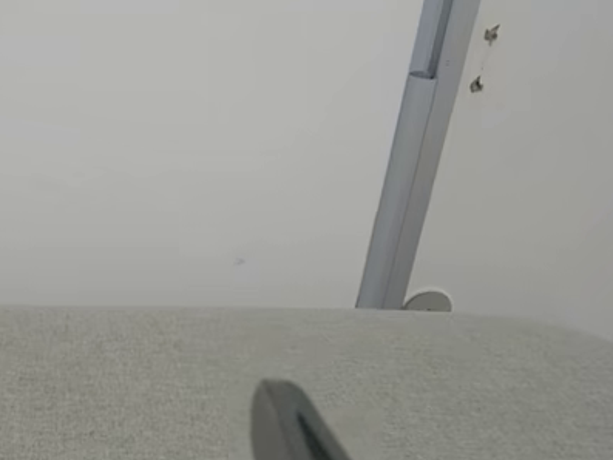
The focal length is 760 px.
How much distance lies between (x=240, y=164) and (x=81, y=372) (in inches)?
10.48

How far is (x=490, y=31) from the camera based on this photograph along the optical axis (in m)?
0.617

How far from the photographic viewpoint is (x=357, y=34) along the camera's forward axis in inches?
22.48

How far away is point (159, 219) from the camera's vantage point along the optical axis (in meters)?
0.586

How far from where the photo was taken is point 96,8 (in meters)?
0.504

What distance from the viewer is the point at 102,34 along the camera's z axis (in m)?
0.513

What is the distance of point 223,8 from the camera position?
0.532m

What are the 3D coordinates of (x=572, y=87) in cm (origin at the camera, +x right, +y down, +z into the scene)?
(19.1, -10.6, 66.1)

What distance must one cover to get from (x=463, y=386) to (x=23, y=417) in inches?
8.51

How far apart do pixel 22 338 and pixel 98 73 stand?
22.3 cm

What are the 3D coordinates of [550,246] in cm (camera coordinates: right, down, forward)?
(19.5, 1.6, 72.6)

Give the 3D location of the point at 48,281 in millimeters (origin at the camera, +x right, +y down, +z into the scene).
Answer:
(-198, 40, 578)

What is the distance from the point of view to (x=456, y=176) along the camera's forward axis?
2.187ft

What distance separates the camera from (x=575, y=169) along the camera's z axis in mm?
697

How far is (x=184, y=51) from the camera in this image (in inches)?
21.10

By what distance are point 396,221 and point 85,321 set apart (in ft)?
1.038

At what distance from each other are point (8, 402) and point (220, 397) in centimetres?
9.7
